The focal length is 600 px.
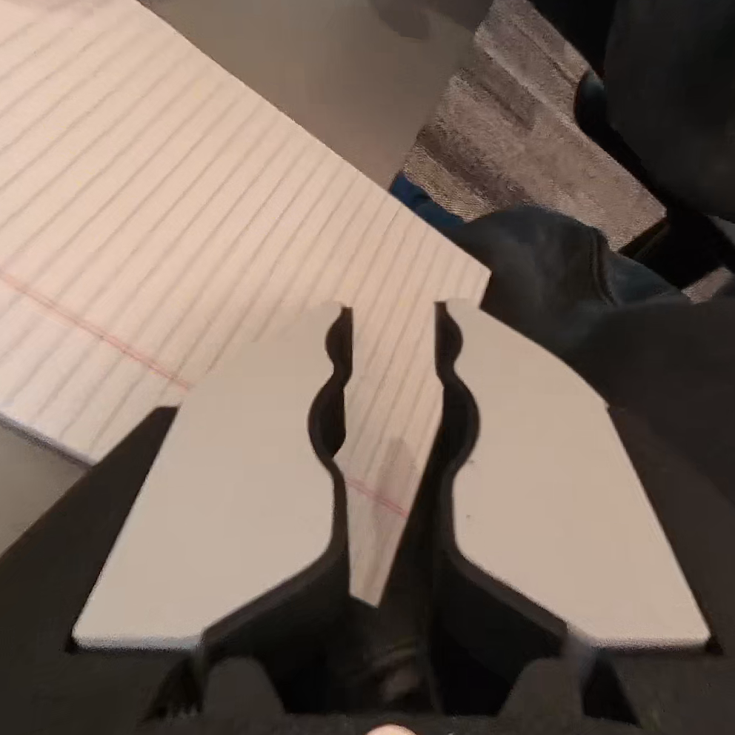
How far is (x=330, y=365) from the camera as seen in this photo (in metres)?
0.10

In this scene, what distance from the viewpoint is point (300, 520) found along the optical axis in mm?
77

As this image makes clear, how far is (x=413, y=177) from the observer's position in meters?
1.29

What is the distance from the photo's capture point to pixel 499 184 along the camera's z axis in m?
1.42

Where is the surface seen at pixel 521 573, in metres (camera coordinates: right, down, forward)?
(0.018, 0.024, 0.068)

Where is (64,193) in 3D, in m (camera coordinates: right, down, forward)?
(-0.078, -0.046, 0.160)

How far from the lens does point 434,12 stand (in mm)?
273

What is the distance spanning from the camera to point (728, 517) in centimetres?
7.4

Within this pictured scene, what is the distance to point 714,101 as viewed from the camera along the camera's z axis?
23.6 cm

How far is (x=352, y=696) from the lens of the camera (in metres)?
0.24

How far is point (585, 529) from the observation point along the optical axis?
7.3cm
